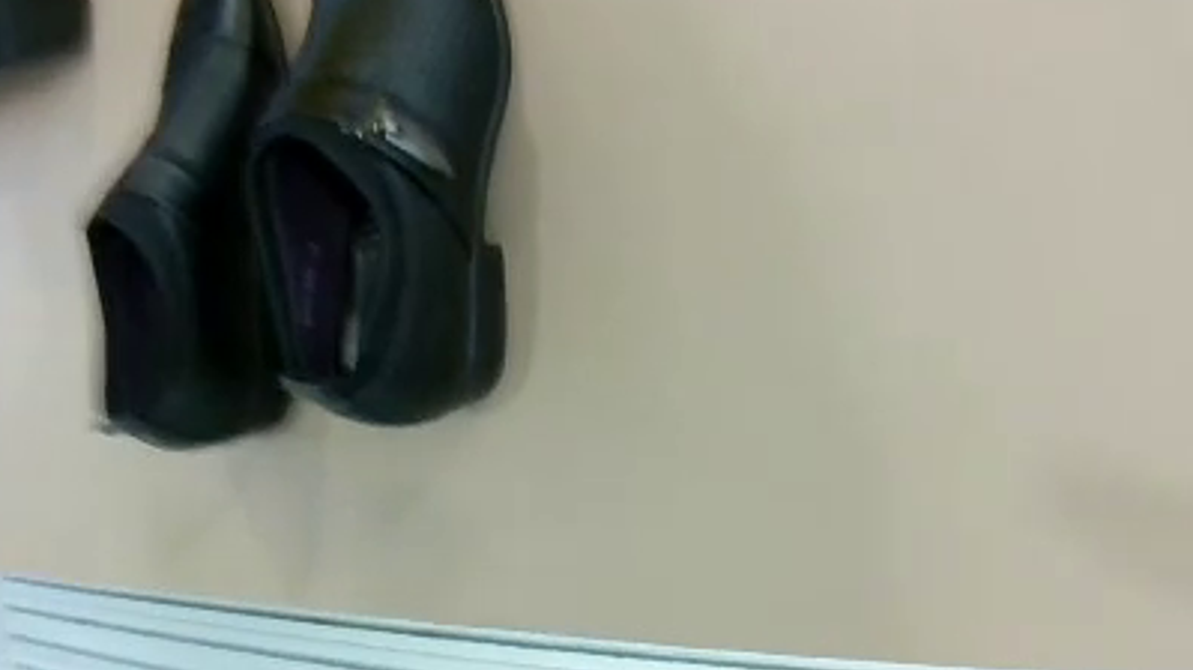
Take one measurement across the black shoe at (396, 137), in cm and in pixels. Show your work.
Real size ≈ 9.9 cm
Opposite edges: (259, 135), (495, 140)
Apparent size = √((495 − 259)² + (140 − 135)²) = 236 px
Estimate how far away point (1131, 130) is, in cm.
32.1
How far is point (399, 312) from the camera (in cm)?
42.3
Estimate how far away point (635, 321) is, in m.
0.445
